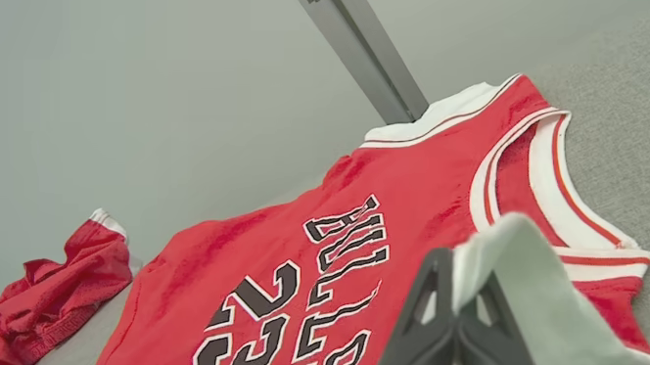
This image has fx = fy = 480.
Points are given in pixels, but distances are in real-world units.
What's the as-the-crow-flies distance from the spot at pixel 96,269 to the spot at pixel 19,38?
39.6 cm.
Is the distance from the camera to the spot at pixel 627,42 smaller than the distance from the camera to the spot at pixel 96,269?
Yes.
How far away from the viewer does the spot at pixel 394,161 sit?
38.4 cm.
Give an estimate of the distance between the spot at pixel 274,121 and the spot at pixel 317,310.
54.2 cm.
Is the spot at pixel 274,121 more distant from the camera than 170 cm?
No.
